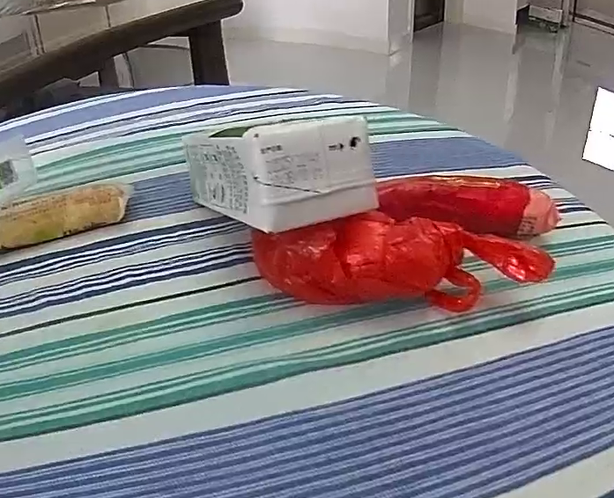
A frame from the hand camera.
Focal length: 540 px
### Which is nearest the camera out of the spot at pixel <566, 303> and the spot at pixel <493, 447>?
the spot at pixel <493, 447>

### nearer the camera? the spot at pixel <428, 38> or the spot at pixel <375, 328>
the spot at pixel <375, 328>

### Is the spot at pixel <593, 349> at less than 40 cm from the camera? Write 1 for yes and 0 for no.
1

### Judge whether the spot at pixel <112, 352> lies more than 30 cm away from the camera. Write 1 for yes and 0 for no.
0

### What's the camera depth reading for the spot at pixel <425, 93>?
around 201.1 cm

